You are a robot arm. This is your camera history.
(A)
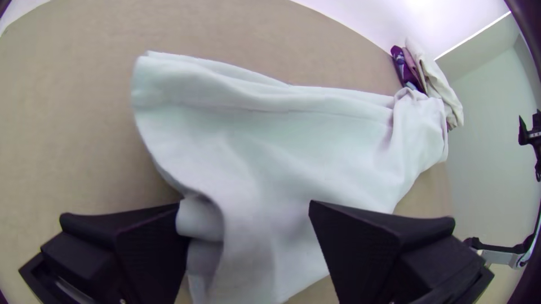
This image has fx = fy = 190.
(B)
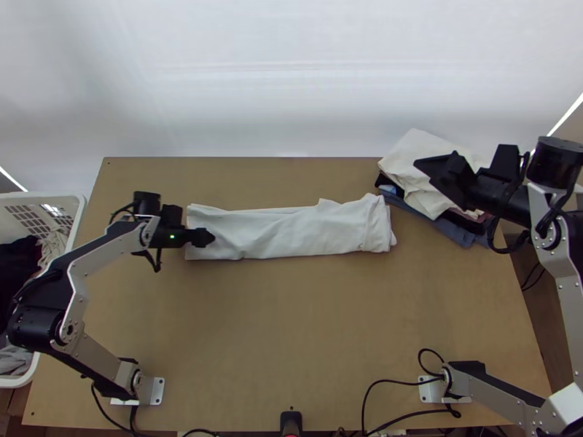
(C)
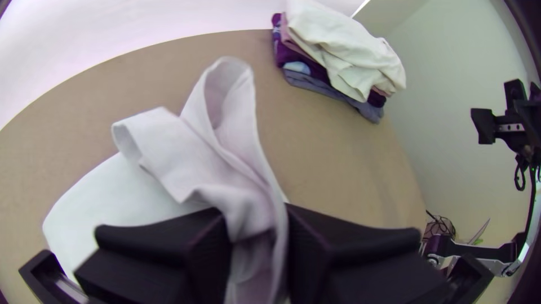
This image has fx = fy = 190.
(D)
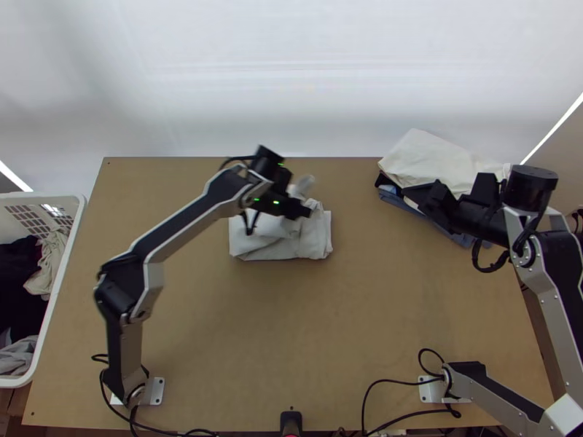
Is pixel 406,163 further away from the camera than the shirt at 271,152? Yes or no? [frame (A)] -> Yes.
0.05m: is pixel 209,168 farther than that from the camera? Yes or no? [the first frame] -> Yes.
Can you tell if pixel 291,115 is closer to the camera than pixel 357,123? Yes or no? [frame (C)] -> Yes.
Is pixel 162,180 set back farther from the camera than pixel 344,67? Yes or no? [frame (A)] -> No.
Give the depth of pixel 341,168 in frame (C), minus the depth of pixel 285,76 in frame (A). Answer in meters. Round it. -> 0.16
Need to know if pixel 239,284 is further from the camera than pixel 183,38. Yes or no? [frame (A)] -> No.
